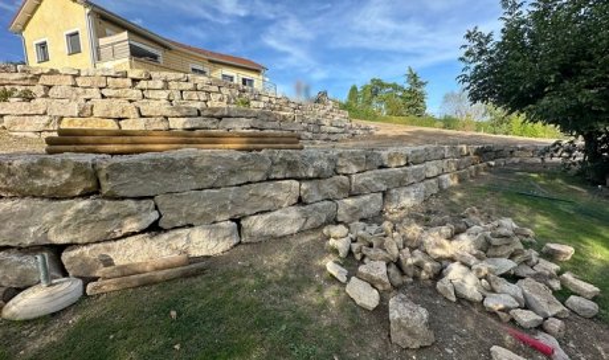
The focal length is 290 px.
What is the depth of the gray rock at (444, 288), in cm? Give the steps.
Edge pixels: (438, 280), (456, 300)
True size ~ 23.6 cm
Size in pixels = sqrt((456 - 438)**2 + (300 - 280)**2) = 27 px
Distance from the camera = focal length * true size / size in pixels = 290 * 23.6 / 27 = 253.5 cm
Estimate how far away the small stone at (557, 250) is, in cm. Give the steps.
Edge pixels: (541, 249), (574, 254)
True size ~ 37.5 cm
Size in pixels = sqrt((574 - 541)**2 + (254 - 249)**2) = 33 px
Distance from the camera = focal length * true size / size in pixels = 290 * 37.5 / 33 = 329.5 cm
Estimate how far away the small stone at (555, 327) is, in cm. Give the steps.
Edge pixels: (542, 327), (565, 327)
True size ~ 18.2 cm
Size in pixels = 565 - 542 = 23 px
Distance from the camera = focal length * true size / size in pixels = 290 * 18.2 / 23 = 229.5 cm
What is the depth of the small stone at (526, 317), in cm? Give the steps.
Edge pixels: (510, 310), (539, 325)
True size ~ 25.8 cm
Size in pixels = sqrt((539 - 510)**2 + (325 - 310)**2) = 33 px
Distance from the camera = focal length * true size / size in pixels = 290 * 25.8 / 33 = 226.7 cm
